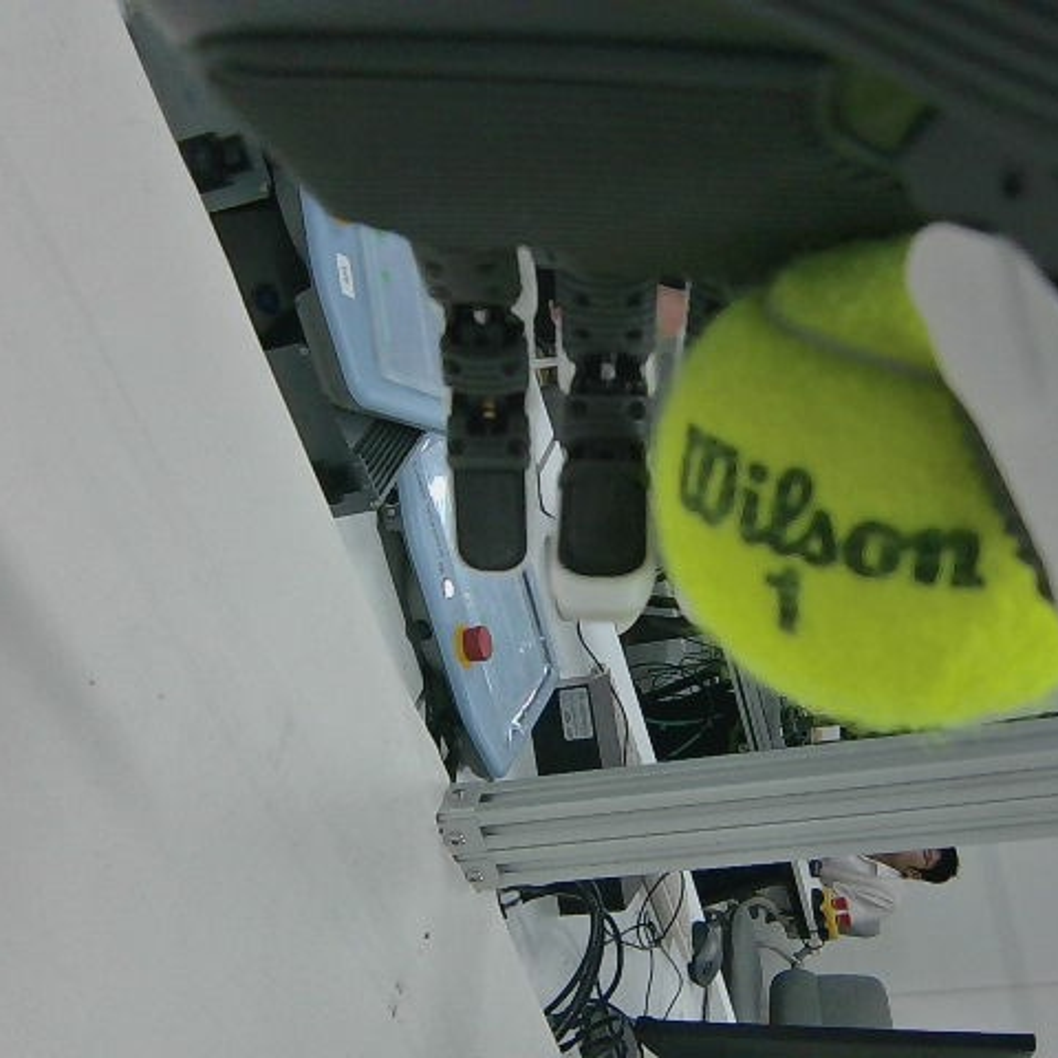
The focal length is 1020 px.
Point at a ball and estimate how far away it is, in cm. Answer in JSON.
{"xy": [838, 545], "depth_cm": 9.9}
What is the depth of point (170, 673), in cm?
43.0
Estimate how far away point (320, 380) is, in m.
0.616
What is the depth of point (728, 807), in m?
0.598
